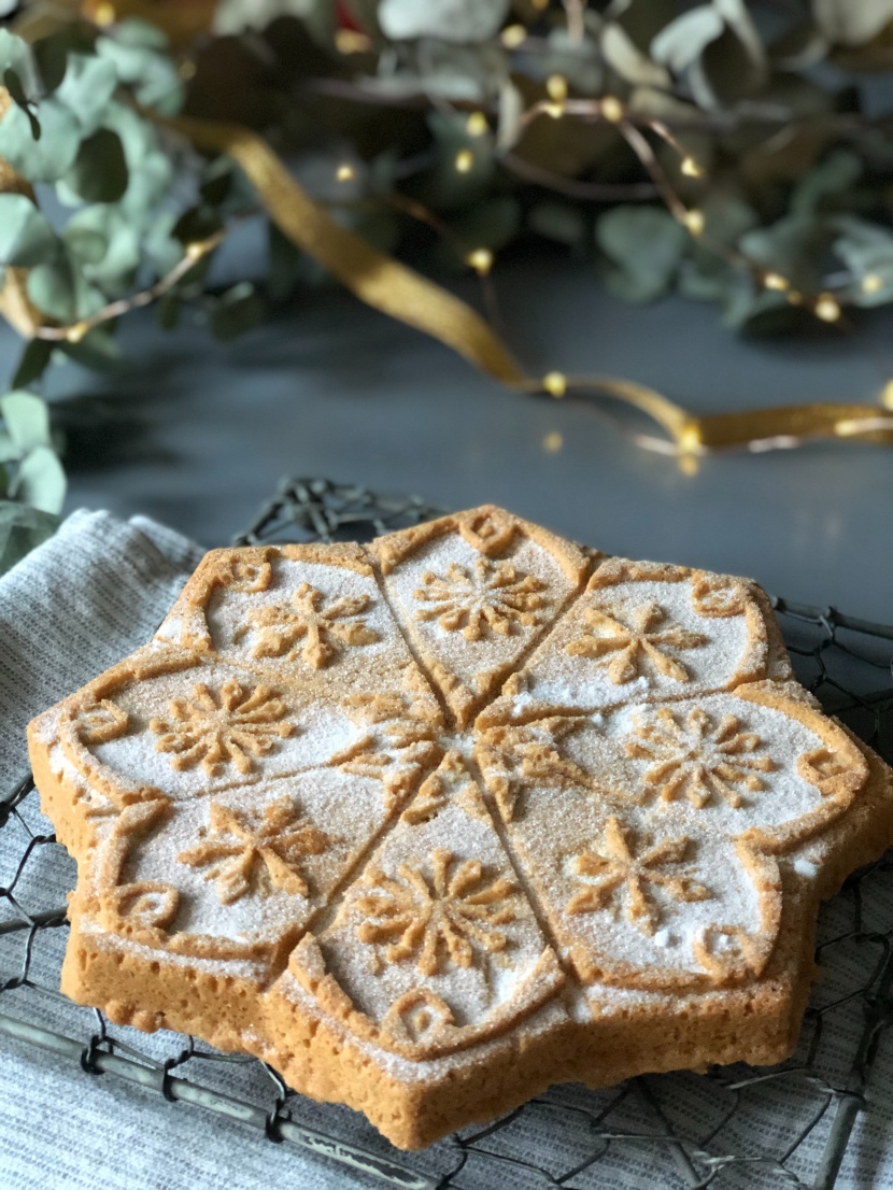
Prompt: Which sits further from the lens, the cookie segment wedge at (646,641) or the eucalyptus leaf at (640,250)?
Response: The eucalyptus leaf.

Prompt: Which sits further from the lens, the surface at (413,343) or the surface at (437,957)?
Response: The surface at (413,343).

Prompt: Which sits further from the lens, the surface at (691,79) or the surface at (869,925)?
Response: The surface at (691,79).

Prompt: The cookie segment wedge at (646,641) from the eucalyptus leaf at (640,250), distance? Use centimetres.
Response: Approx. 31.5 cm.

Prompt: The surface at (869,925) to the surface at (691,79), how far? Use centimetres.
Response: Approx. 40.8 cm.

